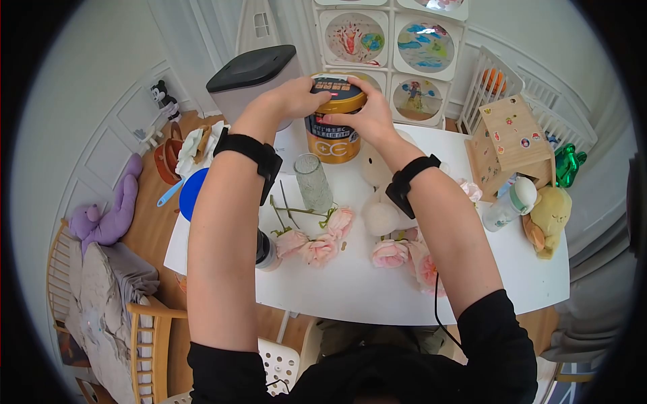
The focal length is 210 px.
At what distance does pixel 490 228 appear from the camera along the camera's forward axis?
0.417 meters

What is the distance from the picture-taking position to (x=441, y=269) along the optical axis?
223mm

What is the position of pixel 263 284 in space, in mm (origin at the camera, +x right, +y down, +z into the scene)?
(-153, 188, 447)

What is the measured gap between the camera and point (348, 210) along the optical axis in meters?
0.458

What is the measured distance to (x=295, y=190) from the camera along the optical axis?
21.99 inches

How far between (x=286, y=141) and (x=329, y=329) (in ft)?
1.783

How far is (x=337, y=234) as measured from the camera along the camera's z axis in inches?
17.50

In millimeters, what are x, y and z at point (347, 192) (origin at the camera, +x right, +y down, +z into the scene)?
(50, -30, 526)

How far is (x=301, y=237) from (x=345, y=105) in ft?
0.924

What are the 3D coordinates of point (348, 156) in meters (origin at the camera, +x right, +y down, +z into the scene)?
(0.046, -0.110, 0.463)

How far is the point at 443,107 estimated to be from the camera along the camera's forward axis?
4.321 ft

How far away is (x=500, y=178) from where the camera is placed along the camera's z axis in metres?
0.386

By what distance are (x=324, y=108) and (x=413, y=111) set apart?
151.1cm

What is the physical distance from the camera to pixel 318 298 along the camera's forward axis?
0.411m

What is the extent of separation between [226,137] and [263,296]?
384 mm

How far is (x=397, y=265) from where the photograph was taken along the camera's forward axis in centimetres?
42.4
